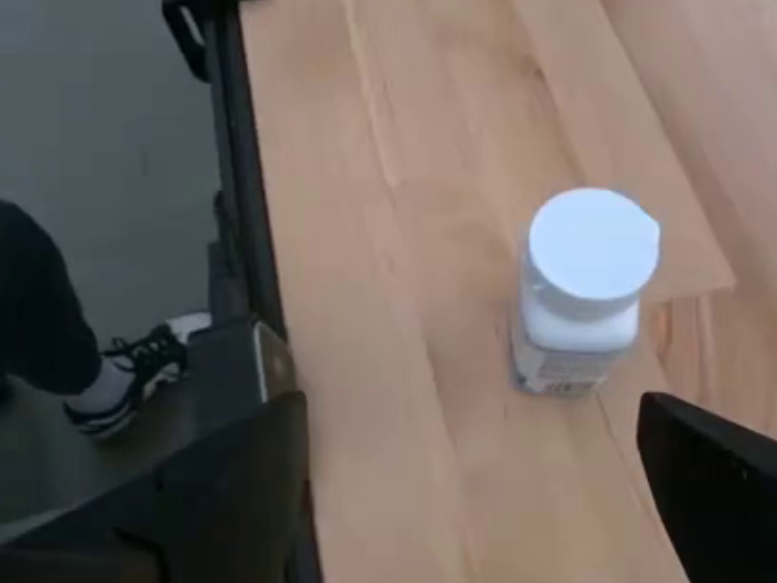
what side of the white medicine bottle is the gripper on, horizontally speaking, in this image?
left
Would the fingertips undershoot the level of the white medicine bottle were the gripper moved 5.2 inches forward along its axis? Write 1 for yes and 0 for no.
0
